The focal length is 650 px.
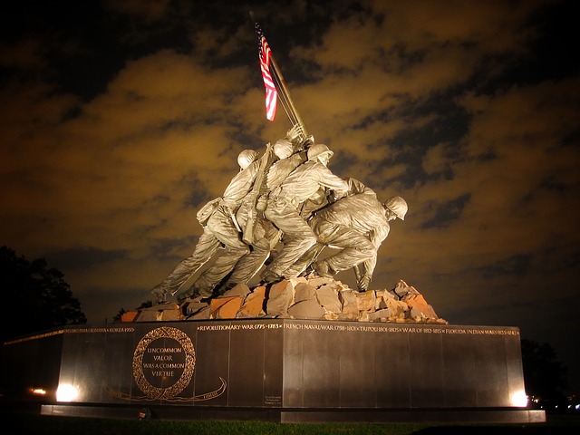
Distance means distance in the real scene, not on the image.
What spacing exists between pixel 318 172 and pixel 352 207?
3.44 ft

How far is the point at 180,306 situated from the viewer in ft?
41.9

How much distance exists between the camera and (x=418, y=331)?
37.7ft

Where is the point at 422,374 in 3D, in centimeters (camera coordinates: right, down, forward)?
(232, 274, 1127)

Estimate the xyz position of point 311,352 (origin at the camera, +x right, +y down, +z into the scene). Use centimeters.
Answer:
(35, 223, 1070)

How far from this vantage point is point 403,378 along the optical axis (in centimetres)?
1116

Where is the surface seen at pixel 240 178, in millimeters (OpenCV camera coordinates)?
(-1040, -830, 13602)

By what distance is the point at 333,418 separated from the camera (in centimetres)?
1029

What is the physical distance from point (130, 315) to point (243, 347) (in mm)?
3081

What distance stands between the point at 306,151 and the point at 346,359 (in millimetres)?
4760

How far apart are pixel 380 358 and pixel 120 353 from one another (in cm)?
462

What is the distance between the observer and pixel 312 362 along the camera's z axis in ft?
35.0

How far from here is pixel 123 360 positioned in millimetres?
11562

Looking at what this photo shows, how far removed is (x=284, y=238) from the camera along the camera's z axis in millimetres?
13484

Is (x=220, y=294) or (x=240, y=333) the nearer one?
(x=240, y=333)

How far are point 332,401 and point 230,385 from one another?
1.69 m

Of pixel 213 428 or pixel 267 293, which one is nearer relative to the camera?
pixel 213 428

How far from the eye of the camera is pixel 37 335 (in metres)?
13.2

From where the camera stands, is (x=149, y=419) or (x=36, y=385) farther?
(x=36, y=385)

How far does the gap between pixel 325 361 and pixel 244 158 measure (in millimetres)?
4980

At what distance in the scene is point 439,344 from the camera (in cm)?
1156
